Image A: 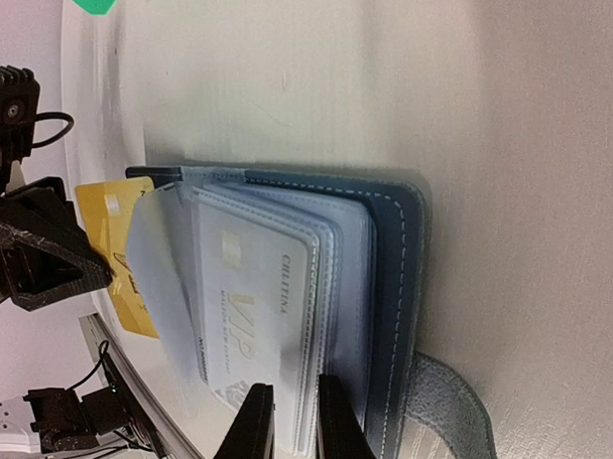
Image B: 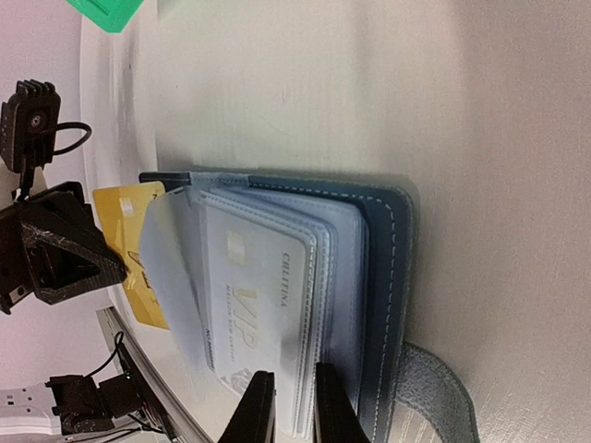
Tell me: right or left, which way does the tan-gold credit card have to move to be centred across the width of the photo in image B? right
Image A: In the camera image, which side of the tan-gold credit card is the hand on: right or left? right
